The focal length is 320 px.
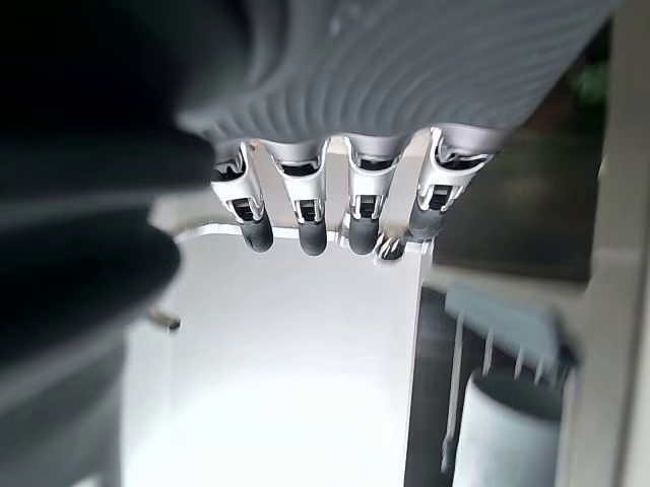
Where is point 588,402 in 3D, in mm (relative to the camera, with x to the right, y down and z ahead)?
(125, 64, 143)

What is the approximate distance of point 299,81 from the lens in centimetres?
6.2

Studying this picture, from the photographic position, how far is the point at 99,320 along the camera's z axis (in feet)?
0.19

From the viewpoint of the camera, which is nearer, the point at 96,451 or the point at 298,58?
the point at 298,58

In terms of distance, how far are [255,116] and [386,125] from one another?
2.9 cm

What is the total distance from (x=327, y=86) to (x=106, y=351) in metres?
0.07

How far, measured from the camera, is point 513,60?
0.214 feet

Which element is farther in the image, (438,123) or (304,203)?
(304,203)

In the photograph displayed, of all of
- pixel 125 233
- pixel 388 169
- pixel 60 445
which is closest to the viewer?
pixel 125 233

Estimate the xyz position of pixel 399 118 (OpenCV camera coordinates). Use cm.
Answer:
(2.0, -3.1, 7.0)

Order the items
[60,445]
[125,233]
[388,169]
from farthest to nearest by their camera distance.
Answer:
[388,169]
[60,445]
[125,233]

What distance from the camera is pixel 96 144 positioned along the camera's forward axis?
4.9 cm

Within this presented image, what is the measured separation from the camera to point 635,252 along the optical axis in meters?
0.13

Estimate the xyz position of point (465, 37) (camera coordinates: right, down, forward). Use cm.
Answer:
(2.9, -4.2, 6.0)

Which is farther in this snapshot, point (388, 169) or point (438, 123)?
point (388, 169)

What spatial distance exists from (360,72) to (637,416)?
0.16m

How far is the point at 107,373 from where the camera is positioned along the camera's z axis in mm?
88

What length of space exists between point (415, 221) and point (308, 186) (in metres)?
0.06

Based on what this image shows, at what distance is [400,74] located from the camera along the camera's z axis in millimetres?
63

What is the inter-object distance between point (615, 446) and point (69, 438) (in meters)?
0.19

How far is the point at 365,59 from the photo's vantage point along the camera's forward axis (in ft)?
0.20

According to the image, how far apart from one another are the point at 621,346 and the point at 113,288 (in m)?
0.18

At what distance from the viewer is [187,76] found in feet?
0.18
